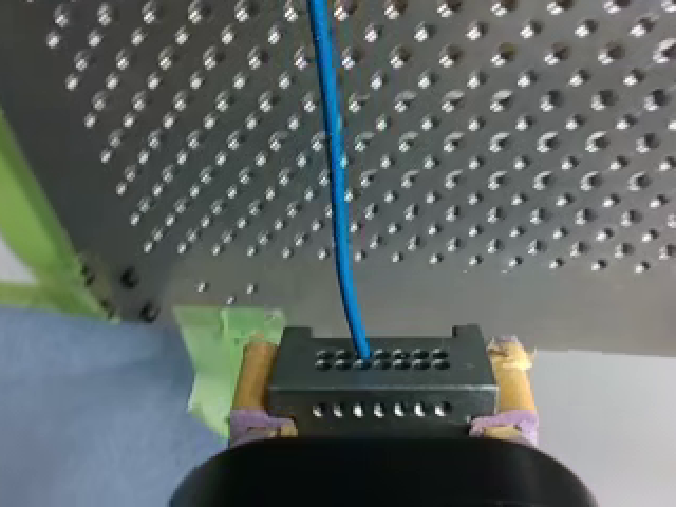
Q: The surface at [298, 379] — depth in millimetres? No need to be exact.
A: 111
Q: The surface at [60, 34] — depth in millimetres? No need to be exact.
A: 280
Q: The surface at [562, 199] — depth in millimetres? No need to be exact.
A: 290
